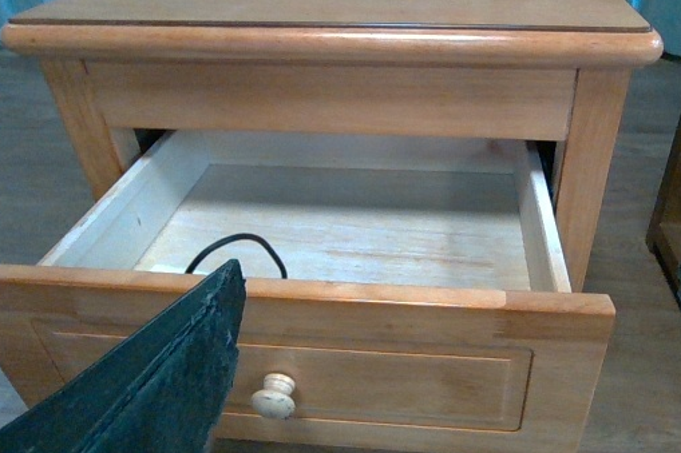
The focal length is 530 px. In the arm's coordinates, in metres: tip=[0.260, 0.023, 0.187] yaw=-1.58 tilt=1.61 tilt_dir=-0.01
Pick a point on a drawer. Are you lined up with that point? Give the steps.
Drawer: pixel (427, 326)
Spot straight below the gripper: (449, 435)
Error right in the picture ≈ -0.003 m
Error up in the picture ≈ 0.127 m
Picture right, in the arm's axes = (cos(yaw), sin(yaw)) = (cos(-1.58), sin(-1.58)) = (-0.009, -1.000)
Picture up, in the arm's axes = (-sin(yaw), cos(yaw)) = (1.000, -0.009)
Move = error right × picture right + error up × picture up = -0.003 × (-0.009, -1.000) + 0.127 × (1.000, -0.009) = (0.127, 0.002) m
Goal = tip + move = (0.260, 0.023) + (0.127, 0.002) = (0.387, 0.025) m
Distance to move = √(0.127² + 0.002²) = 0.127 m
Lined up (within 0.02 m)? 0.127 ≥ 0.02, so no
